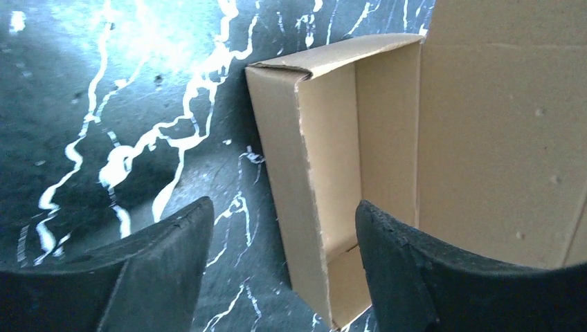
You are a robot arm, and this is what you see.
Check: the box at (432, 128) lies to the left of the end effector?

No

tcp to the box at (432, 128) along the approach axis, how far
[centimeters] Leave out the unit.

5.4

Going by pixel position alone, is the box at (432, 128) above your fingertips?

Yes

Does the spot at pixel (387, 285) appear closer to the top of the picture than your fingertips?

No

